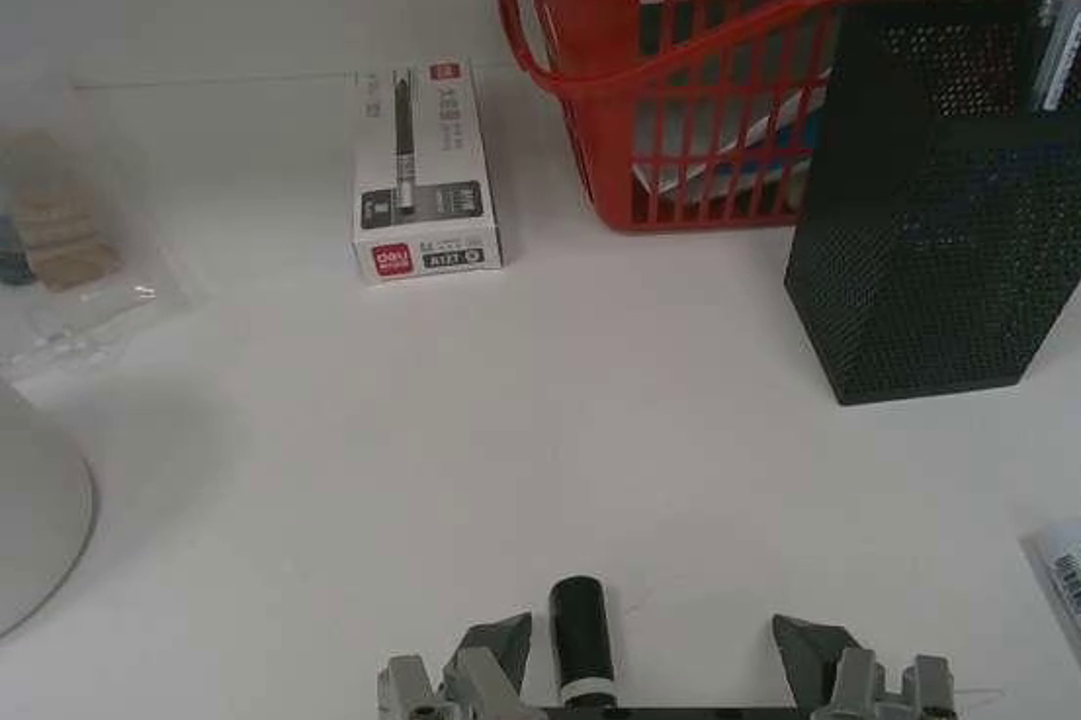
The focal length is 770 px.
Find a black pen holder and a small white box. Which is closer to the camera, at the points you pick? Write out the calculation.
Black pen holder: at (958, 218), depth ≈ 22.1 cm
Small white box: at (423, 218), depth ≈ 30.2 cm
Comparison: 22.1 < 30.2
Answer: black pen holder
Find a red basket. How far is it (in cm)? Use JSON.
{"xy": [692, 90], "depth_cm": 27.8}
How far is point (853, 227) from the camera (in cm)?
24.7
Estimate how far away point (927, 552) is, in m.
0.235
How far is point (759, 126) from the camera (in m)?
0.292
